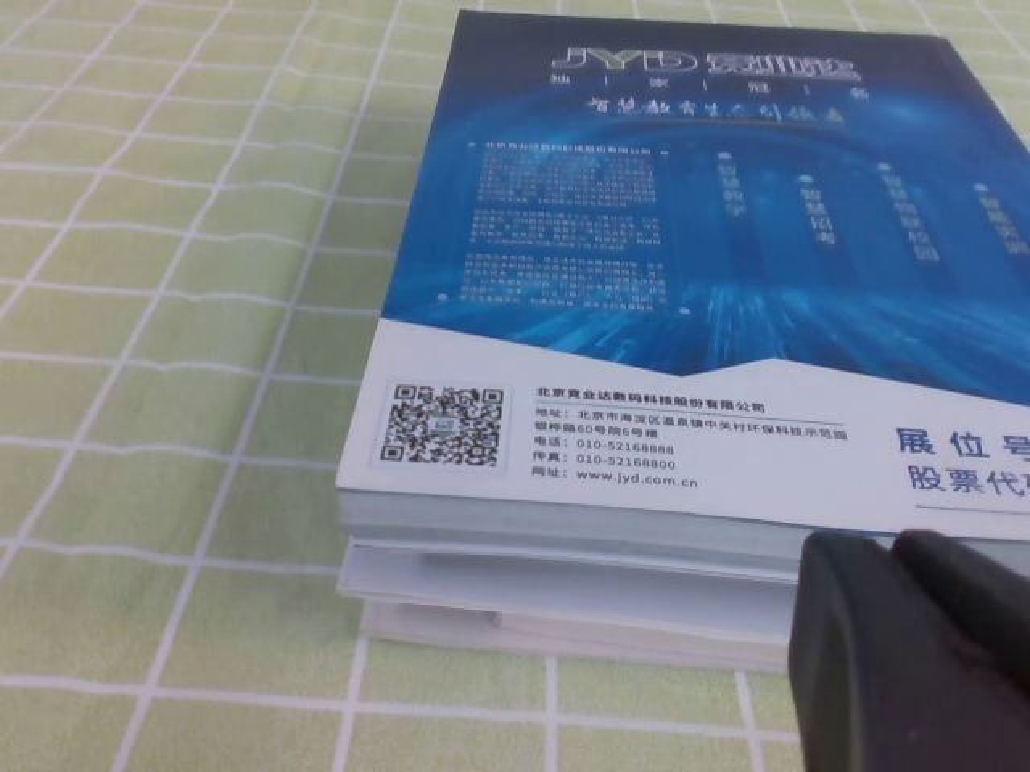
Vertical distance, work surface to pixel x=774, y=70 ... 6 centimetres.
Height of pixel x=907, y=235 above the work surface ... 6 centimetres.
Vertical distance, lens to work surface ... 21 centimetres.
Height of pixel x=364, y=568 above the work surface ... 2 centimetres.
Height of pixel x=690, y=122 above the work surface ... 6 centimetres.
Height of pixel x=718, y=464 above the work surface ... 6 centimetres.
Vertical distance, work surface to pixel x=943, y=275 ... 6 centimetres.
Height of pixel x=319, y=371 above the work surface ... 0 centimetres.
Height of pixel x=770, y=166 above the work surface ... 6 centimetres.
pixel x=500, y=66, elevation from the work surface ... 6 centimetres.
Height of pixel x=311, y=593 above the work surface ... 0 centimetres.
